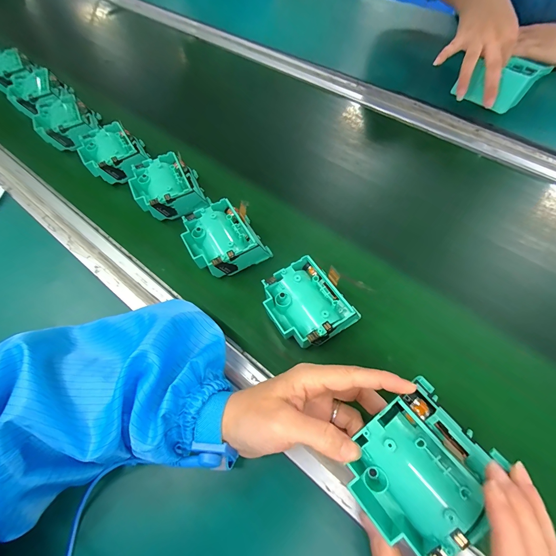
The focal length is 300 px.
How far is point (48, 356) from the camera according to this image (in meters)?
0.244

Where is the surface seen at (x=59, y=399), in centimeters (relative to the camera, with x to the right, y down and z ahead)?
(-15.7, 8.7, 21.8)

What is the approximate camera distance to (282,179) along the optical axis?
3.846 feet

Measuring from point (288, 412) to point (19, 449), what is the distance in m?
0.179

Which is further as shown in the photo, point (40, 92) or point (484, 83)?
point (40, 92)

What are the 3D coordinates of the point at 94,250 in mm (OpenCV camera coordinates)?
(-216, -32, 358)

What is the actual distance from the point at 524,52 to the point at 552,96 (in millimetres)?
84

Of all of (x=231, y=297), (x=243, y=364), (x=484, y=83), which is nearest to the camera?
(x=243, y=364)

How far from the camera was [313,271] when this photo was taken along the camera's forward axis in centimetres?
30.0

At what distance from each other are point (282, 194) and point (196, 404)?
1087mm

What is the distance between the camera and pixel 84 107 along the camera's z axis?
45.9 cm

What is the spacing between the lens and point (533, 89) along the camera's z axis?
48.3 cm

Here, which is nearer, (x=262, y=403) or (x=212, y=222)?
(x=262, y=403)

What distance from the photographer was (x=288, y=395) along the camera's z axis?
20.9cm

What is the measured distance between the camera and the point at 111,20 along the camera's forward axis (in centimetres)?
79.5

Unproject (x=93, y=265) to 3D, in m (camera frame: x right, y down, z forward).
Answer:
(-0.217, -0.014, 0.357)

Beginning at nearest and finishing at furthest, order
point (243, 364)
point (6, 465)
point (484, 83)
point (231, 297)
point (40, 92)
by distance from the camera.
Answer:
1. point (6, 465)
2. point (243, 364)
3. point (231, 297)
4. point (484, 83)
5. point (40, 92)

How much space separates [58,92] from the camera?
512 millimetres

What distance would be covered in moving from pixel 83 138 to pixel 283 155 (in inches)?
31.15

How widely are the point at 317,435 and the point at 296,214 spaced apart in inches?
44.40

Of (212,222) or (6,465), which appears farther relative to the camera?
(212,222)

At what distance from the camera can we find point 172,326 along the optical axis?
245 mm

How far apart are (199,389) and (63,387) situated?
0.102 meters
